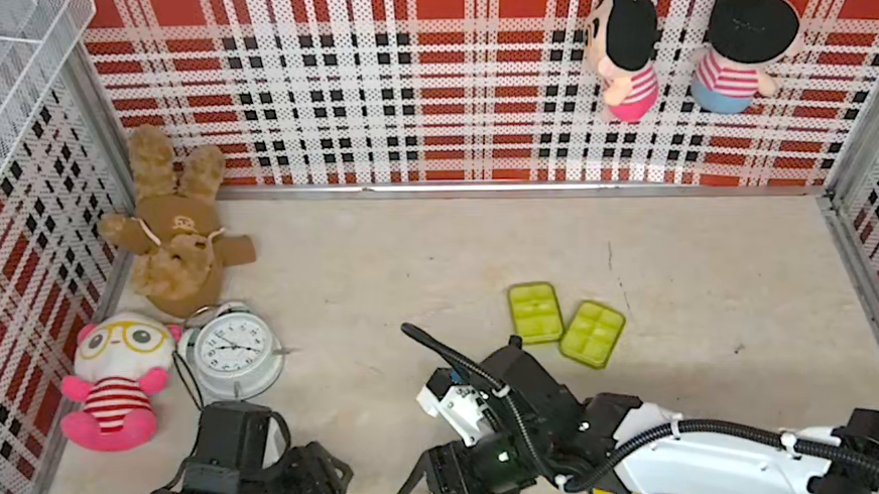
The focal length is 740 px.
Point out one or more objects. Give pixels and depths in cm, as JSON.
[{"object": "green pillbox white tray", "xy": [590, 338], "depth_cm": 103.3}, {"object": "pink dressed hanging doll", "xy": [623, 35], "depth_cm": 99.0}, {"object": "brown teddy bear", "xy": [176, 235], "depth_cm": 104.3}, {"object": "blue dressed hanging doll", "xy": [749, 27], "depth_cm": 93.9}]
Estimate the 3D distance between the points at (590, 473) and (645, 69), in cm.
59.4
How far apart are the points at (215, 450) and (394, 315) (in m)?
0.46
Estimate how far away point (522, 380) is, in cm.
67.3
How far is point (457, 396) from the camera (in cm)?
78.4
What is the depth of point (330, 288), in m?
1.13
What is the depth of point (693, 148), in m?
1.24
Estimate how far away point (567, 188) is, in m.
1.31
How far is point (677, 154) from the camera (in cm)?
125.6
